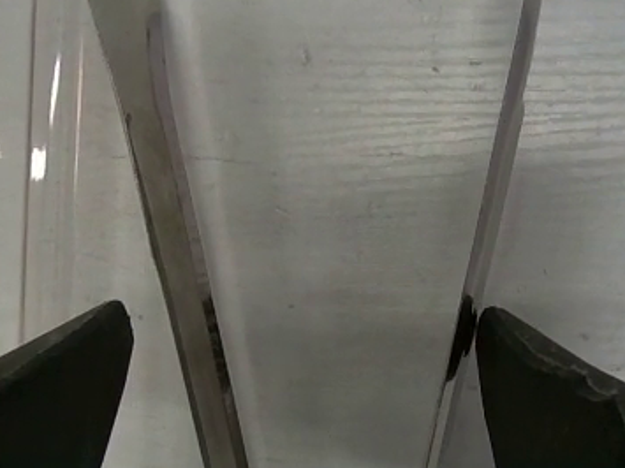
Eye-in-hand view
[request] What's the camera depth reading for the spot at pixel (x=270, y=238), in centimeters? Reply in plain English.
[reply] The camera is 17.7 cm from the spot at pixel (x=270, y=238).
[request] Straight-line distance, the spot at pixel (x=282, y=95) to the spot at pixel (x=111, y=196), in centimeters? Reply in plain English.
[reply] Approximately 5.4 cm.
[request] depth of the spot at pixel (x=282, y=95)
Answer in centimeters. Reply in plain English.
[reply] 17.3 cm or so.
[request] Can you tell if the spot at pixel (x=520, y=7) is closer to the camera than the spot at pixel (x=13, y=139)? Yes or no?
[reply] Yes.
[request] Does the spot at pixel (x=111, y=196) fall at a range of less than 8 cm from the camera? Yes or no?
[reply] No.
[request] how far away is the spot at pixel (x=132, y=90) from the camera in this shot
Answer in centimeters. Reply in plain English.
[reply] Looks like 18.3 cm.
